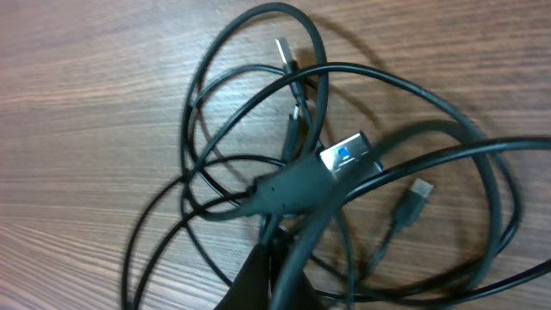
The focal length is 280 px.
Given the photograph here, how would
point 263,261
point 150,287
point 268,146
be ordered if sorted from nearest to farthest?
point 263,261
point 268,146
point 150,287

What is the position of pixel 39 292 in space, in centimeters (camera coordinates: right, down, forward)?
(-24.4, 14.4, 28.9)

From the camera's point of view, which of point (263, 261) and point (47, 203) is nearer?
point (263, 261)

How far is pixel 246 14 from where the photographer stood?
0.159 m

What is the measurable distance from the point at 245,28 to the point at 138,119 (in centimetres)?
10.5

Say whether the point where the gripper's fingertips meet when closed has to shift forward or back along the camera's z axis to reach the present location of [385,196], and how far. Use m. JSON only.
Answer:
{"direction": "forward", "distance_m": 0.049}

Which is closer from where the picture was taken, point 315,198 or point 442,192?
point 315,198

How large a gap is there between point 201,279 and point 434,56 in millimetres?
197

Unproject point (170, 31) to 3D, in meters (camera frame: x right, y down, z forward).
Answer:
(-0.068, -0.082, 0.184)

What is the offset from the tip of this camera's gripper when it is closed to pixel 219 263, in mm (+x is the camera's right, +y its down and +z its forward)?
(-36, 40, 96)

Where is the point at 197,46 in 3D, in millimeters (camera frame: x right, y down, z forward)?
(-48, -68, 177)

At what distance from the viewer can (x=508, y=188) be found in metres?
0.122

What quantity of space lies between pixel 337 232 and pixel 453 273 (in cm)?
5.8

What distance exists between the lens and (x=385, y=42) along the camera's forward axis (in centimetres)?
13.5

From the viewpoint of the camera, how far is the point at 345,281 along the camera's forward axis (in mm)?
157

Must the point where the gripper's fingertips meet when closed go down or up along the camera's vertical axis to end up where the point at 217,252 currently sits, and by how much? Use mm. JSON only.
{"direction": "down", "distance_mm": 32}

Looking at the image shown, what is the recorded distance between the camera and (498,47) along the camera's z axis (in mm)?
118

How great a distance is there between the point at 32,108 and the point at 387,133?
30.5cm

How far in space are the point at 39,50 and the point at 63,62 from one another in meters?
0.035

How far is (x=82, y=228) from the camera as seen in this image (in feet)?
0.812

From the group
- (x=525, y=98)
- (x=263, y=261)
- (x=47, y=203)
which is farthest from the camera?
(x=47, y=203)

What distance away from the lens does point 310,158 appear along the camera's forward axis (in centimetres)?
8.0

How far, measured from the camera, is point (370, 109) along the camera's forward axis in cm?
14.1

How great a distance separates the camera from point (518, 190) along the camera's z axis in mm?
120

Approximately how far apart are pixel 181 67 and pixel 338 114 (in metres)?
0.108

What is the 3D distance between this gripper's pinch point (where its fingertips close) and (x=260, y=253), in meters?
0.015

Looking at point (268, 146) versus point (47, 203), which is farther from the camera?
point (47, 203)
